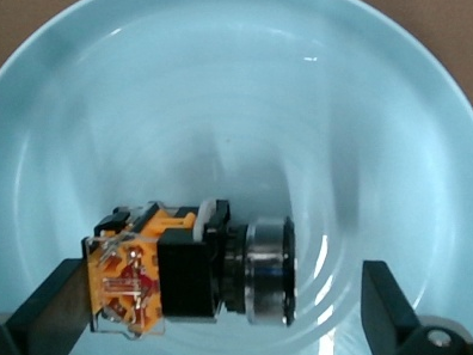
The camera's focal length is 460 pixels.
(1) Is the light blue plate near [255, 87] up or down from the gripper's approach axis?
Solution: up
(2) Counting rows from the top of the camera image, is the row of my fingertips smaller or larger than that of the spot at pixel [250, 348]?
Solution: smaller
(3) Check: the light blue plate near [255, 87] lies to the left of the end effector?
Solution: no
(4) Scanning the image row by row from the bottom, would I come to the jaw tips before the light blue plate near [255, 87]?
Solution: yes
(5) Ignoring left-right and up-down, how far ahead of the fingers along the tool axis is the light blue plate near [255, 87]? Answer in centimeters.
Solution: 0.7 cm
